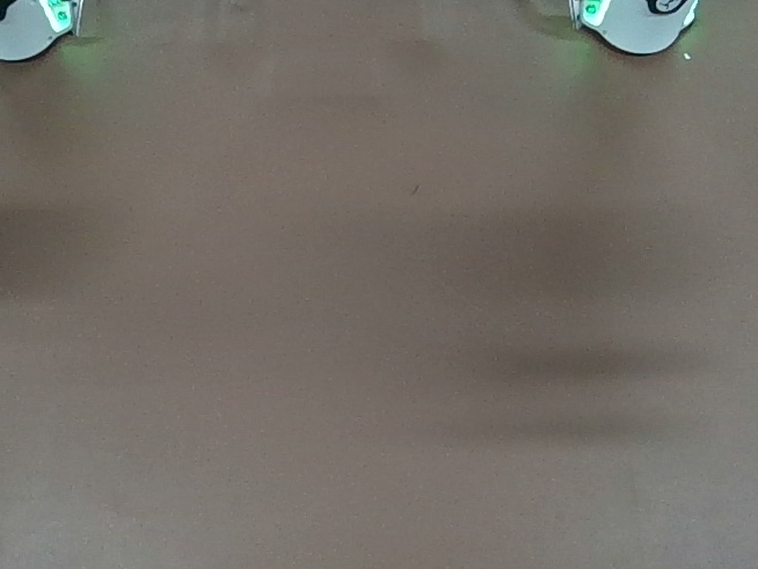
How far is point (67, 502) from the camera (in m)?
1.039
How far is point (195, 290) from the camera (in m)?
1.145
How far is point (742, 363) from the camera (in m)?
1.088
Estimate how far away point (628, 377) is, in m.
1.079
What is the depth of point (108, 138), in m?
1.239
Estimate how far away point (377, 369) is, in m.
1.097
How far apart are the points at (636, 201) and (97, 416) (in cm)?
86.8
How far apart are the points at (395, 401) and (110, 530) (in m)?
0.424
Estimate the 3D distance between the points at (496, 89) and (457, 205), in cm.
22.8
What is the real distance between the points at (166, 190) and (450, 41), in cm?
53.9
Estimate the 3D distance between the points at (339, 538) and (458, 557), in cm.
15.8
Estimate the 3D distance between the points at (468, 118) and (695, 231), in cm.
38.8
